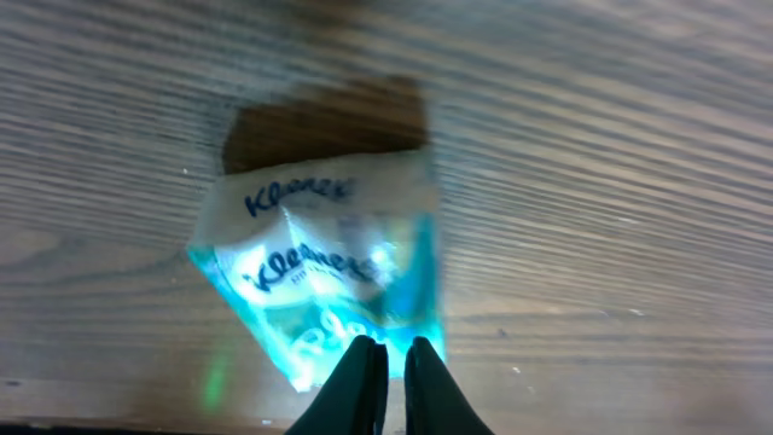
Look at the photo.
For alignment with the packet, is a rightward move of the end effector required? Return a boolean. false
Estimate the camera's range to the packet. Maybe 8.0cm.
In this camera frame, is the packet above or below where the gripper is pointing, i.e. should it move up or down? Up, in the image.
